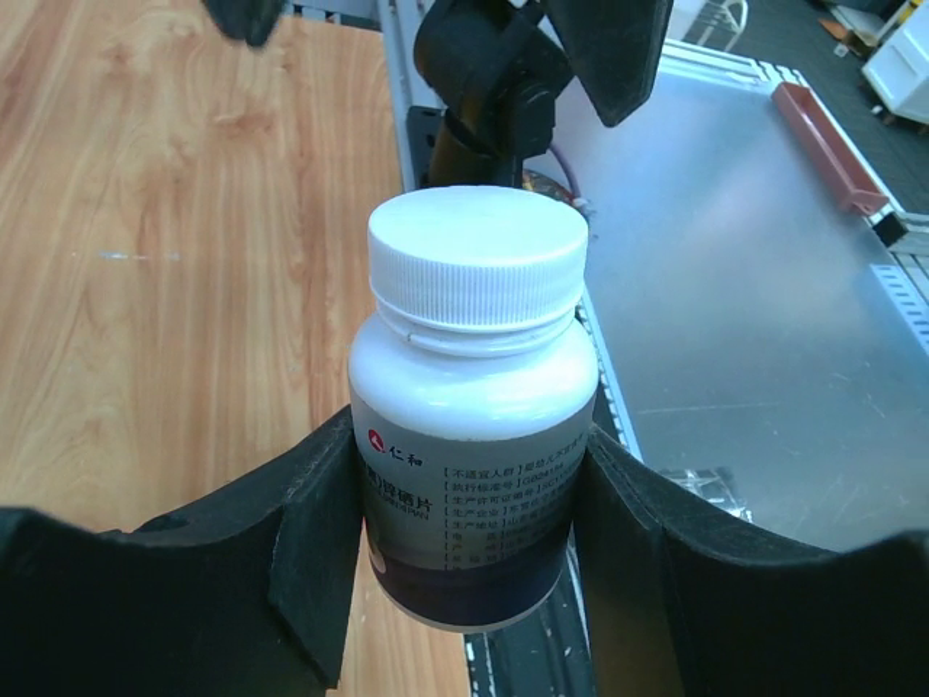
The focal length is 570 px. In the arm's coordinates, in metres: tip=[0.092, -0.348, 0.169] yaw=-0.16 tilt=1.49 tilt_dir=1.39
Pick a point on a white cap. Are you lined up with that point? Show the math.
White cap: at (466, 257)
Spot straight below the gripper: (470, 424)
Gap right in the picture: about -0.018 m
Gap up in the picture: about -0.010 m (measured parallel to the ground, though from here the point appears above the landing spot)
Picture right, in the arm's axes = (cos(yaw), sin(yaw)) = (cos(-0.16), sin(-0.16)) = (0.987, -0.159)
Picture up, in the arm's axes = (-sin(yaw), cos(yaw)) = (0.159, 0.987)
Move = gap right * picture right + gap up * picture up = -0.018 * (0.987, -0.159) + (-0.010) * (0.159, 0.987) = (-0.019, -0.007) m
Goal = tip + move = (0.092, -0.348) + (-0.019, -0.007) = (0.073, -0.355) m
Length of the move = sqrt((-0.019)^2 + (-0.007)^2) = 0.02025 m
Lined up (within 0.02 m)? 0.02025 >= 0.02, so no
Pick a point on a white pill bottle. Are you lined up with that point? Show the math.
White pill bottle: at (472, 363)
Spot straight below the gripper: (470, 424)
Gap right in the picture: about -0.013 m
Gap up in the picture: about -0.018 m (measured parallel to the ground, though from here the point appears above the landing spot)
Picture right, in the arm's axes = (cos(yaw), sin(yaw)) = (cos(-0.16), sin(-0.16)) = (0.987, -0.159)
Picture up, in the arm's axes = (-sin(yaw), cos(yaw)) = (0.159, 0.987)
Move = gap right * picture right + gap up * picture up = -0.013 * (0.987, -0.159) + (-0.018) * (0.159, 0.987) = (-0.016, -0.016) m
Goal = tip + move = (0.092, -0.348) + (-0.016, -0.016) = (0.076, -0.364) m
Length of the move = sqrt((-0.016)^2 + (-0.016)^2) = 0.023 m
Lined up (within 0.02 m)? 0.023 >= 0.02, so no
